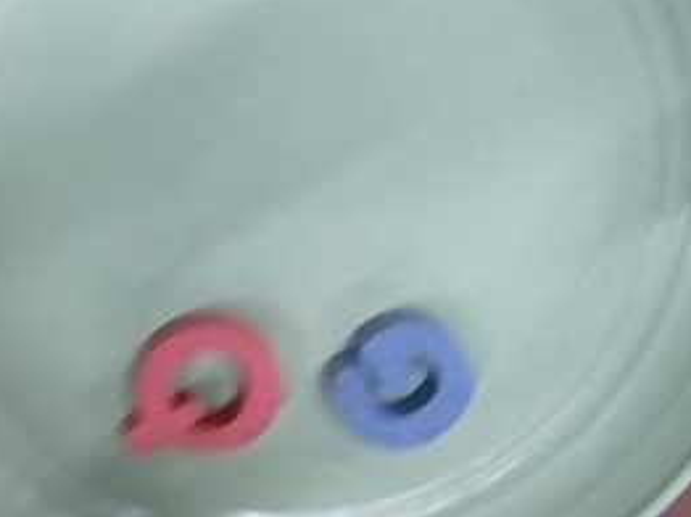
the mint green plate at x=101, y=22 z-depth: 19.9 cm
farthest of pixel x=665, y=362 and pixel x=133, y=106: Pixel x=665, y=362
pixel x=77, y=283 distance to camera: 21.7 cm
